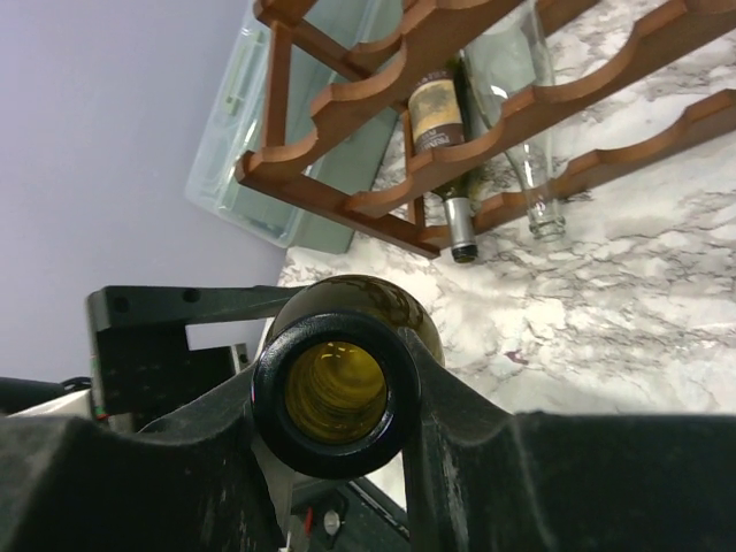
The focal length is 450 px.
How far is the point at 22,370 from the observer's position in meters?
0.659

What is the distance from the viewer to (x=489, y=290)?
49.4 centimetres

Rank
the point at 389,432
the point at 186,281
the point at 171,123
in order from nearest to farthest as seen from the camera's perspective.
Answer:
the point at 389,432 < the point at 171,123 < the point at 186,281

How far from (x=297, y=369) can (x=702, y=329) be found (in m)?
0.355

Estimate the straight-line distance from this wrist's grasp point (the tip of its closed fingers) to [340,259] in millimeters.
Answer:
572

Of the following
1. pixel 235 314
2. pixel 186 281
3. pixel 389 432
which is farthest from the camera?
pixel 186 281

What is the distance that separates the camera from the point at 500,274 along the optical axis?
0.487m

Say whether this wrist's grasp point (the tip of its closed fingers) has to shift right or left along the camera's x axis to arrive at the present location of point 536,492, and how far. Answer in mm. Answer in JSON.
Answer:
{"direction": "right", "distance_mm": 20}

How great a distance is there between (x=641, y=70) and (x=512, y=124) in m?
0.088

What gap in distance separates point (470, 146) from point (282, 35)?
9.88 inches

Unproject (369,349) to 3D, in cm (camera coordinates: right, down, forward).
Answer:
(0.0, 1.6, 10.6)

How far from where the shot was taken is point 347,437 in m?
0.111

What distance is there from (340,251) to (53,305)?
441 millimetres

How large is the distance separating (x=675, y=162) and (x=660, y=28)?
153 millimetres

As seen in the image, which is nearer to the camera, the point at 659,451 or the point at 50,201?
the point at 659,451

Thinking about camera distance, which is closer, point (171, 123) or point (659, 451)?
point (659, 451)

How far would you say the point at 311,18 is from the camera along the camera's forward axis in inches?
22.38

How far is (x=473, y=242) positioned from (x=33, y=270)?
2.055 feet

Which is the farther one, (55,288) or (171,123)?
(171,123)

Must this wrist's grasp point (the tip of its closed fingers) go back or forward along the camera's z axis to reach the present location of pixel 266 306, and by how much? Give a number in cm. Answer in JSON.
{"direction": "forward", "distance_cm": 9.8}

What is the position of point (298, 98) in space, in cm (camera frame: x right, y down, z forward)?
(-9.6, -23.7, 58.7)

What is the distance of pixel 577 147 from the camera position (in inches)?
17.90

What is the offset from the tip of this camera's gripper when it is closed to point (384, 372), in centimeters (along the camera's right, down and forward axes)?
(0.9, 0.2, -4.3)

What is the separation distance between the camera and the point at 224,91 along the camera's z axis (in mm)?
671

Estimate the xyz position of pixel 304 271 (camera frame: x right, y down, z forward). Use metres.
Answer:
(-0.118, -0.013, 0.795)

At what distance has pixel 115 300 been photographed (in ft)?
0.715

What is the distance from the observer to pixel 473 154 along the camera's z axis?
37.9cm
